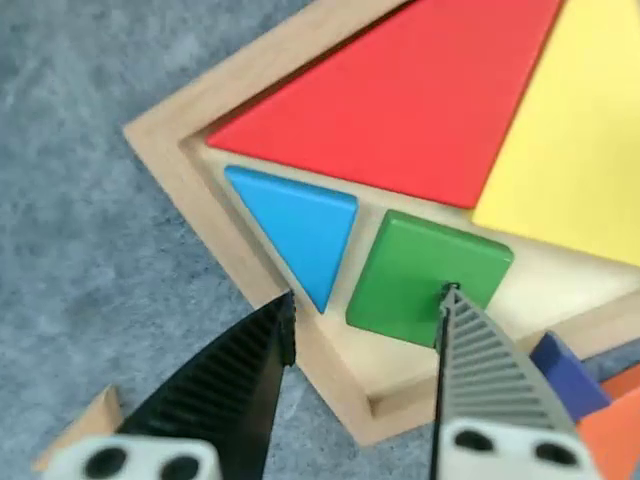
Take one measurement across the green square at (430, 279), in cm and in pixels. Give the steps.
Physical span ≈ 3.5 cm
Edge pixels: (411, 342), (448, 226)
Apparent span = √((448 - 411)² + (342 - 226)²) = 122 px
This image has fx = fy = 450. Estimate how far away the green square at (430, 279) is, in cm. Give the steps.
Distance = focal length × physical span / apparent span = 450 × 3.5 / 122 = 12.9 cm
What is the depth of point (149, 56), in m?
0.11
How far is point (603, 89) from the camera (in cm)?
10.0
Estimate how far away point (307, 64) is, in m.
0.10
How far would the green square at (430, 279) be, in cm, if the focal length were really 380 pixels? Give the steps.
Distance = focal length × physical span / apparent span = 380 × 3.5 / 122 = 10.9 cm
